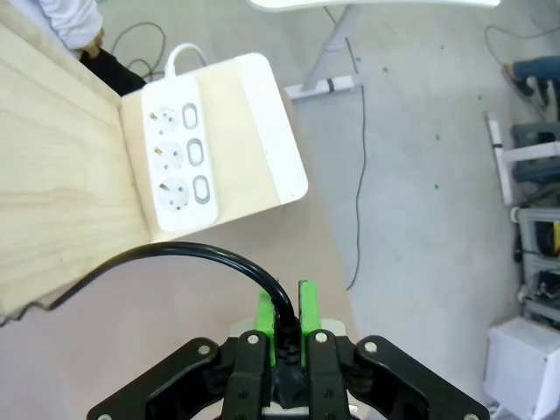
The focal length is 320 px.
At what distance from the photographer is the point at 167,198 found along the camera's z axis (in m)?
0.34

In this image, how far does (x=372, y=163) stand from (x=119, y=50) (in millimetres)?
1311

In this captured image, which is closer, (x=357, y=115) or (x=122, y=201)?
(x=122, y=201)

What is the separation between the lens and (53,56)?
7.72 inches

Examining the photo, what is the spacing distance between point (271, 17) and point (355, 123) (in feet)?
2.15

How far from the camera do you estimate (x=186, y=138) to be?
335mm

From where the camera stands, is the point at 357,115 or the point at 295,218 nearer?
the point at 295,218

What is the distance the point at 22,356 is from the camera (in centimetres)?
40.0

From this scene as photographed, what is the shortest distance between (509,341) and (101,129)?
1940 mm

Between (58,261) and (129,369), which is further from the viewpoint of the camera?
(129,369)

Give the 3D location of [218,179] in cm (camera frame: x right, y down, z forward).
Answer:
(-7.5, -4.5, 37.8)

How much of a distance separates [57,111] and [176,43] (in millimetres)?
1314

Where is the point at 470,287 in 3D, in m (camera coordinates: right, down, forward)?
(1.014, 0.374, 1.458)

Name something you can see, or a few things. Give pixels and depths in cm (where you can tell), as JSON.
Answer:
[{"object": "white power strip", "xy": [179, 157], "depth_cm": 33.6}, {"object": "cable", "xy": [176, 252]}]

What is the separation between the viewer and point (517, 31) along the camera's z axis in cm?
150.5

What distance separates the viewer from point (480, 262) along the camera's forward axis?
1.46 meters

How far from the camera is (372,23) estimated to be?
1367 millimetres

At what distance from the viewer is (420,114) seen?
1.40 metres
